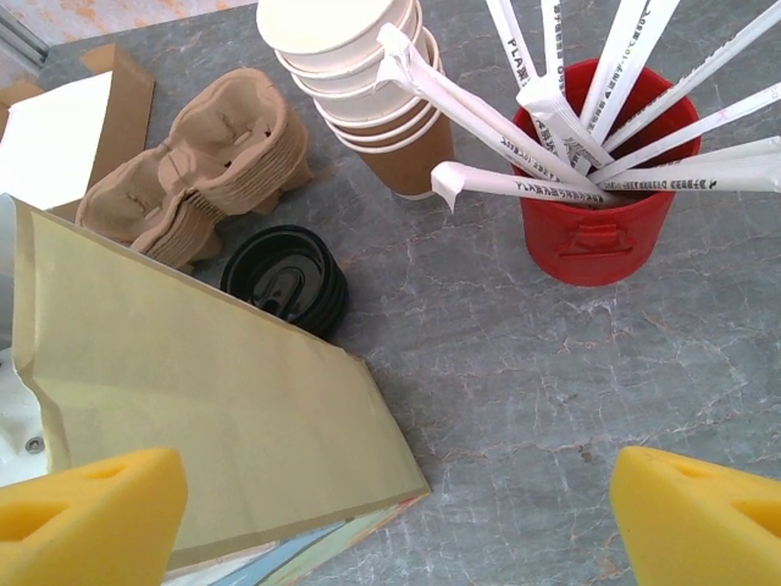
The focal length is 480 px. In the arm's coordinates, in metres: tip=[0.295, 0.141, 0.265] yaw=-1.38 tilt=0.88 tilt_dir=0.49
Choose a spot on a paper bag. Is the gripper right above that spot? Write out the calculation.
Paper bag: pixel (137, 357)
Going straight down, the gripper lands at: (523, 474)
Gap right in the picture ≈ -0.087 m
Gap up in the picture ≈ 0.032 m
Picture right, in the arm's axes = (cos(yaw), sin(yaw)) = (cos(-1.38), sin(-1.38)) = (0.190, -0.982)
Picture up, in the arm's axes = (-sin(yaw), cos(yaw)) = (0.982, 0.190)
Move = gap right × picture right + gap up × picture up = -0.087 × (0.190, -0.982) + 0.032 × (0.982, 0.190) = (0.015, 0.092) m
Goal = tip + move = (0.295, 0.141) + (0.015, 0.092) = (0.310, 0.233) m
Distance to move = √(0.015² + 0.092²) = 0.093 m
Lined up (within 0.02 m)? 0.093 ≥ 0.02, so no
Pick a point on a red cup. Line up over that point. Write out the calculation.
Red cup: pixel (583, 247)
Going straight down, the gripper lands at: (523, 474)
Gap right in the picture ≈ 0.053 m
Gap up in the picture ≈ 0.120 m
Picture right, in the arm's axes = (cos(yaw), sin(yaw)) = (cos(-1.38), sin(-1.38)) = (0.190, -0.982)
Picture up, in the arm's axes = (-sin(yaw), cos(yaw)) = (0.982, 0.190)
Move = gap right × picture right + gap up × picture up = 0.053 × (0.190, -0.982) + 0.120 × (0.982, 0.190) = (0.128, -0.029) m
Goal = tip + move = (0.295, 0.141) + (0.128, -0.029) = (0.423, 0.112) m
Distance to move = √(0.128² + (-0.029)²) = 0.131 m
Lined up before moving (within 0.02 m)? 0.131 ≥ 0.02, so no
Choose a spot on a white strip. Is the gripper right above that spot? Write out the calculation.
White strip: pixel (652, 115)
Going straight down, the gripper lands at: (523, 474)
Gap right in the picture ≈ 0.096 m
Gap up in the picture ≈ 0.180 m
Picture right, in the arm's axes = (cos(yaw), sin(yaw)) = (cos(-1.38), sin(-1.38)) = (0.190, -0.982)
Picture up, in the arm's axes = (-sin(yaw), cos(yaw)) = (0.982, 0.190)
Move = gap right × picture right + gap up × picture up = 0.096 × (0.190, -0.982) + 0.180 × (0.982, 0.190) = (0.195, -0.060) m
Goal = tip + move = (0.295, 0.141) + (0.195, -0.060) = (0.490, 0.081) m
Distance to move = √(0.195² + (-0.060)²) = 0.204 m
Lined up (within 0.02 m)? 0.204 ≥ 0.02, so no
